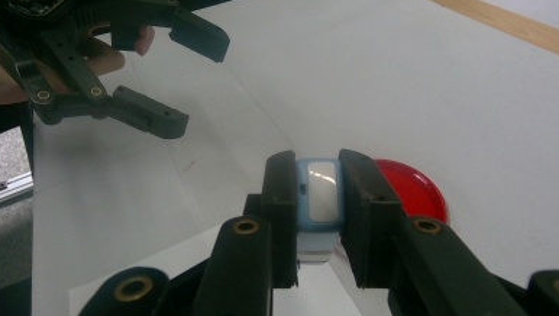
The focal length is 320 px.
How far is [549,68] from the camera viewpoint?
29.9cm

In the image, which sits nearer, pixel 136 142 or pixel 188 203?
pixel 188 203

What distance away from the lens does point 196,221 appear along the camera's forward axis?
22.1cm

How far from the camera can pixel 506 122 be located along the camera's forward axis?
257mm

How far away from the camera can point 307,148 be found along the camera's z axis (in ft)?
0.848

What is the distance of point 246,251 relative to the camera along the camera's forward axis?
63 mm

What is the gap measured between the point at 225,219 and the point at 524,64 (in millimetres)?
328

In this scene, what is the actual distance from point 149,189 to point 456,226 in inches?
8.69

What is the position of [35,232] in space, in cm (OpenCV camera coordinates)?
(-17.5, 5.4, 22.8)

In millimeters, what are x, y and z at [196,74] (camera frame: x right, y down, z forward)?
(-90, -91, 345)

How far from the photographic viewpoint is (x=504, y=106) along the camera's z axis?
271 millimetres

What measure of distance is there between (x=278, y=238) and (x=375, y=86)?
264 mm

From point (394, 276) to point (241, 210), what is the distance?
159 mm

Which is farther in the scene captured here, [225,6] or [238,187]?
[225,6]

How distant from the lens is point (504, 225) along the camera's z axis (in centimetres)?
19.7

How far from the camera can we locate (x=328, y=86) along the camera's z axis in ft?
1.023

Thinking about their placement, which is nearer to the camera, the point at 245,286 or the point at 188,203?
the point at 245,286

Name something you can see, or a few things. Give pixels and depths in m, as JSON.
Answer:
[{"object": "dish", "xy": [419, 189], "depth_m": 0.206}]
